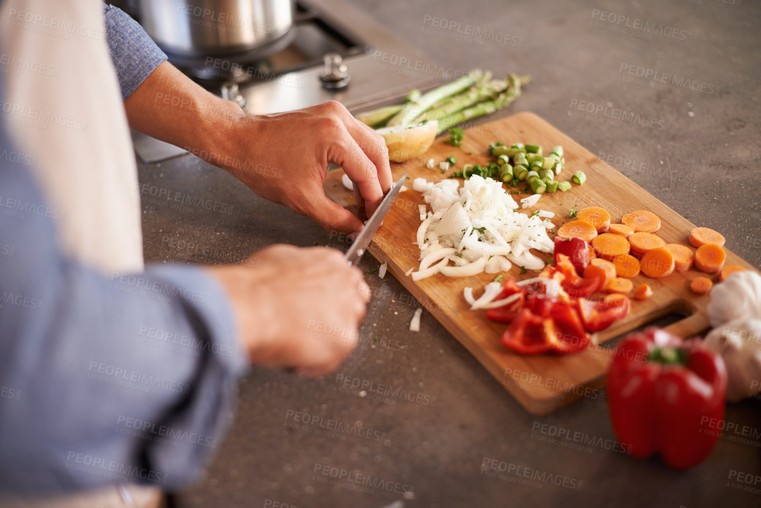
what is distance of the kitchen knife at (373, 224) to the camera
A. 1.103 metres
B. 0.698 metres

B. 0.698 metres

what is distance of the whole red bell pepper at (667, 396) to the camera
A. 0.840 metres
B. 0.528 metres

B. 0.528 metres

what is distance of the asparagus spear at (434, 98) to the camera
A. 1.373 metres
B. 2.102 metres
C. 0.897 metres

C. 0.897 metres

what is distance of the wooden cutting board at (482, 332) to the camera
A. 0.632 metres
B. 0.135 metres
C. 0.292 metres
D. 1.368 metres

A. 0.632 metres

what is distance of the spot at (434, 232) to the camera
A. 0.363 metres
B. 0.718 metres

B. 0.718 metres

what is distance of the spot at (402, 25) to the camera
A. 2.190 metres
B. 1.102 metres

B. 1.102 metres

